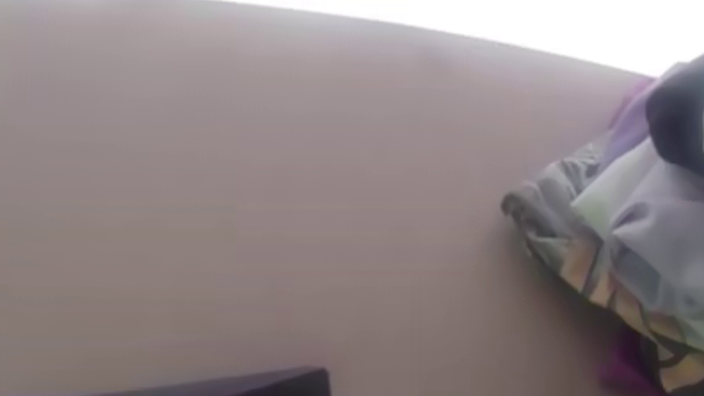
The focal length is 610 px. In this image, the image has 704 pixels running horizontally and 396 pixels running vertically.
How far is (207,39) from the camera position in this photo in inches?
19.98

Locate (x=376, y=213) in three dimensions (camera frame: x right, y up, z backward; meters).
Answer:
(0.016, -0.010, -0.398)

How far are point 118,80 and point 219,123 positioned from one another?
0.11 m

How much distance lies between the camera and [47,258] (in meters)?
0.38

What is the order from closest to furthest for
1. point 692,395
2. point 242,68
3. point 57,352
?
point 692,395, point 57,352, point 242,68

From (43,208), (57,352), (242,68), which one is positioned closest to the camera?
(57,352)

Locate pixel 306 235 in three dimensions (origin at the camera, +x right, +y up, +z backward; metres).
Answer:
(-0.029, -0.023, -0.387)

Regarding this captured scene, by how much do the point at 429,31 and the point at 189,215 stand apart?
0.26 metres

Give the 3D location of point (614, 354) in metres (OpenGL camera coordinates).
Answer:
(0.149, -0.092, -0.323)

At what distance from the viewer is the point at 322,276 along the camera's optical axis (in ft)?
1.21

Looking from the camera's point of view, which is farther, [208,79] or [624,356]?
[208,79]

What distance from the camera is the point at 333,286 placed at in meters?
0.36

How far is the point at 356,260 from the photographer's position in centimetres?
37.6

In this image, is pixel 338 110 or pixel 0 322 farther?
pixel 338 110

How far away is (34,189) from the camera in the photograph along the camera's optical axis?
0.41 metres

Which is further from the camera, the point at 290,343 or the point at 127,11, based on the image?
the point at 127,11

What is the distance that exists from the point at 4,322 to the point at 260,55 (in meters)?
0.28

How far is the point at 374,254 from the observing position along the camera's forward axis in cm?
37.9

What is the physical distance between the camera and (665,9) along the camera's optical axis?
0.62 meters

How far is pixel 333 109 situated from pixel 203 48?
13.7 centimetres

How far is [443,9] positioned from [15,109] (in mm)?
451

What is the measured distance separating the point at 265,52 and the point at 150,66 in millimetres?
100

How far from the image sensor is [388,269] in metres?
0.37
